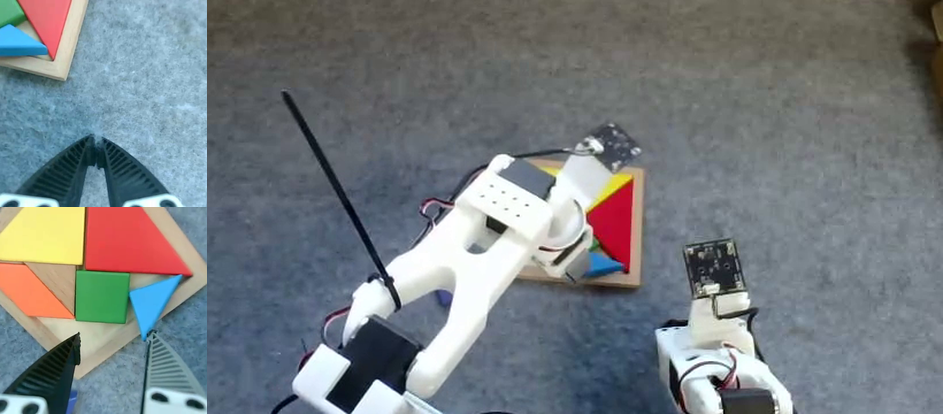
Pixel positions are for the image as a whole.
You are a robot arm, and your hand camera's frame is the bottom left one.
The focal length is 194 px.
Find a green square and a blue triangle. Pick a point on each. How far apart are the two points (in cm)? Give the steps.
Green square: pixel (102, 295), depth ≈ 13.0 cm
Blue triangle: pixel (151, 304), depth ≈ 12.5 cm
Offset across the image ≈ 3.2 cm
Depth offset = 13.0 − 12.5 = 0.5 cm
Total distance = √(offset across the image² + depth offset²) = √(3.2² + 0.5²) = 3.2 cm
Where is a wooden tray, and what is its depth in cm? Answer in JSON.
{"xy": [99, 351], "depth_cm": 14.5}
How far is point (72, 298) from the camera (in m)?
0.133
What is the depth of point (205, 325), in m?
0.142
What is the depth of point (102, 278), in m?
0.127
